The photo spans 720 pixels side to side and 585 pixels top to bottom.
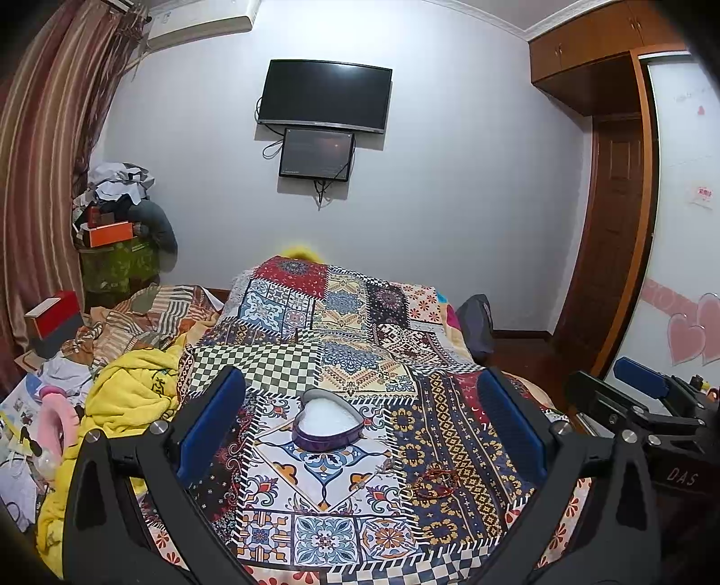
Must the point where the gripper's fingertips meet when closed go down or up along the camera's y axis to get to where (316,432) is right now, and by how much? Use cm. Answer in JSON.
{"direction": "down", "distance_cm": 15.7}

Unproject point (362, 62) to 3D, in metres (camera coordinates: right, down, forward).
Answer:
(0.008, -1.380, 1.253)

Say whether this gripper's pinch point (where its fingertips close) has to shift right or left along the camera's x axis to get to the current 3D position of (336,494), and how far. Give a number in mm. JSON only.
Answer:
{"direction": "left", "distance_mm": 28}

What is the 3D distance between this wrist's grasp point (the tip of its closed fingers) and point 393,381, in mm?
372

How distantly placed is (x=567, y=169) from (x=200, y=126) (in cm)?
263.9

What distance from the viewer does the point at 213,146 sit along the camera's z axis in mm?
1349

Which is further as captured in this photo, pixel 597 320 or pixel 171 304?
pixel 597 320

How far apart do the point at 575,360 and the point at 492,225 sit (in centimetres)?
122.3

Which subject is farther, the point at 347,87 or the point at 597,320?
the point at 597,320

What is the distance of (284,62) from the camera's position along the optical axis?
45.33 inches

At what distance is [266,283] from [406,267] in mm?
1088

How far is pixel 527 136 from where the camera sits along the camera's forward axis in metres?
1.466

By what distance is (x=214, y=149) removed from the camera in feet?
4.450

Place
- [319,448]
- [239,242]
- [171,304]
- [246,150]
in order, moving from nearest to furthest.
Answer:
[319,448] < [171,304] < [246,150] < [239,242]

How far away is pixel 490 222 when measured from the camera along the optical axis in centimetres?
167.2

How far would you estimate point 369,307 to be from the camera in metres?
0.896

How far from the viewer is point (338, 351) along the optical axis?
0.529 metres

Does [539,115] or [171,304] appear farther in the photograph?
[539,115]

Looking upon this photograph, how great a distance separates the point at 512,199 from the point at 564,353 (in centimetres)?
128.5

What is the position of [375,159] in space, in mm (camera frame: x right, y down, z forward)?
(87, -765, 1486)

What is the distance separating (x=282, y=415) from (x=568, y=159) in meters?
2.423

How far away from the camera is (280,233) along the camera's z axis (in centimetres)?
159.3

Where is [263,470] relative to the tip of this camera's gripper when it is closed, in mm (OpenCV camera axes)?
(-120, 186, 139)

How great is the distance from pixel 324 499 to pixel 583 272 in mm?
2290

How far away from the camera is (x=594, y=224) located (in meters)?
1.520

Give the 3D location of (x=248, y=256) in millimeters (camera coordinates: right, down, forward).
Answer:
(-706, -209, 1621)

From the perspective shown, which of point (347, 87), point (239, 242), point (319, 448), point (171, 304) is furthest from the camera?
point (239, 242)
